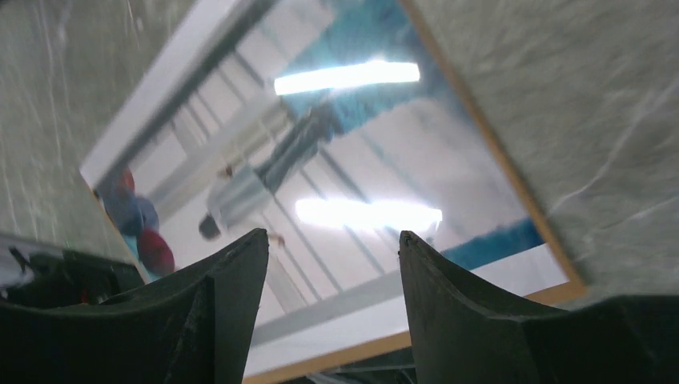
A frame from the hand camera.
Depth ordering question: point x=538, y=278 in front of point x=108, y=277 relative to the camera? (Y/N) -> Y
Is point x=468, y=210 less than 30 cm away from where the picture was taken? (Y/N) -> Y
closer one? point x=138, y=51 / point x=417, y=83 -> point x=417, y=83
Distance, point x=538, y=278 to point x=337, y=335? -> 16.7 cm
